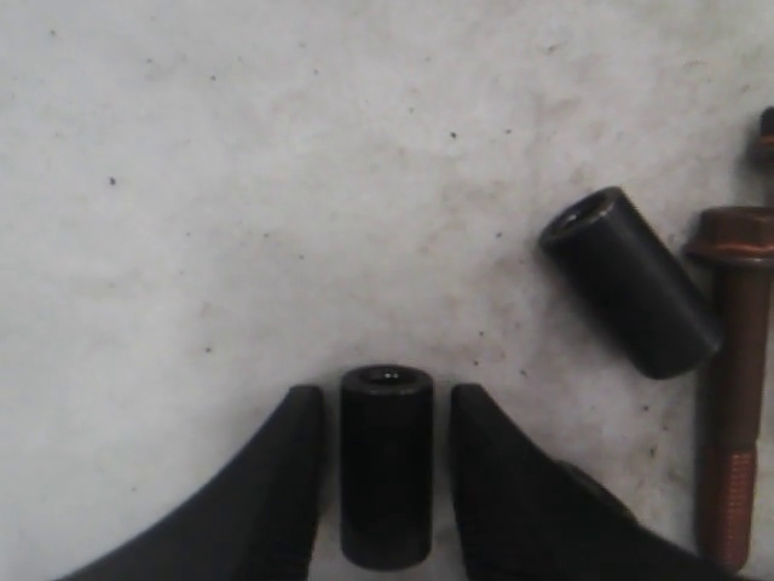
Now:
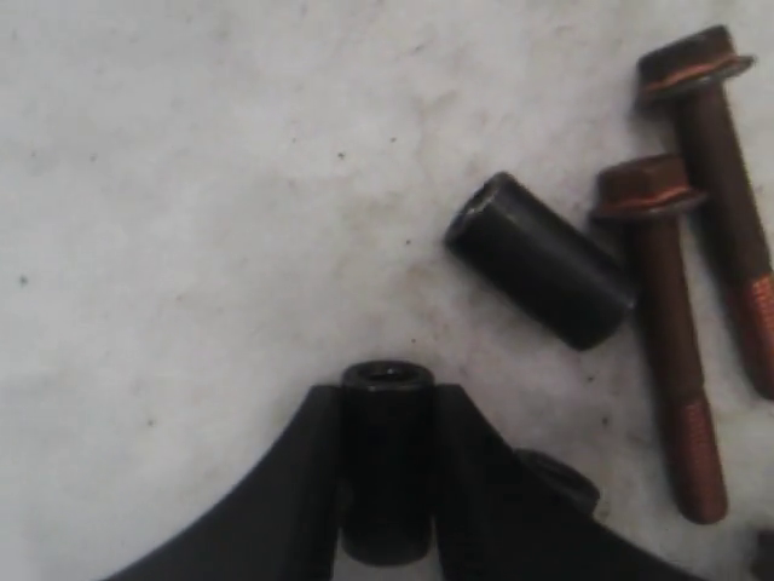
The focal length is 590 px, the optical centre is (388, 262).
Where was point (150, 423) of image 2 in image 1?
[206, 356]
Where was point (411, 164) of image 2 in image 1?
[520, 159]
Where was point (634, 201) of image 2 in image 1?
[738, 242]
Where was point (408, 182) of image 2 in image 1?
[512, 176]
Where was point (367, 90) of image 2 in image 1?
[494, 78]
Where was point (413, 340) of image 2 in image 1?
[480, 332]
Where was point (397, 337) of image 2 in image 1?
[466, 325]
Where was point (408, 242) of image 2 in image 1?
[499, 235]
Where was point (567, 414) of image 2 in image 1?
[614, 438]
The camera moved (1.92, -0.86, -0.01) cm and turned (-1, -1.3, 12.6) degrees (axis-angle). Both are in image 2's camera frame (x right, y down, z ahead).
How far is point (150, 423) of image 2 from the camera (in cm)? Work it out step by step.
Same point in image 1: (206, 356)
Lens distortion: small
With the camera's turn undone = (206, 356) rotated by (1, 1.3, -12.6) degrees = (244, 381)
Shift in x = 244 - 150 = 94 px
Pixels from centre = 244 - 388 = -144 px
Depth = (focal length * move right - pixels from centre * move ahead) / shift = (590 * 1.92 - (-144) * (-0.01)) / 94 = (1132.8 - 1.44) / 94 = 1131.36 / 94 = 12.0 cm
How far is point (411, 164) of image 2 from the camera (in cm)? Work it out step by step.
Same point in image 1: (520, 159)
Lens distortion: small
With the camera's turn undone = (520, 159) rotated by (1, 1.3, -12.6) degrees = (507, 120)
Shift in x = 507 - 411 = 96 px
Pixels from centre = 507 - 388 = 119 px
Depth = (focal length * move right - pixels from centre * move ahead) / shift = (590 * 1.92 - 119 * (-0.01)) / 96 = (1132.8 - (-1.19)) / 96 = 1133.99 / 96 = 11.8 cm
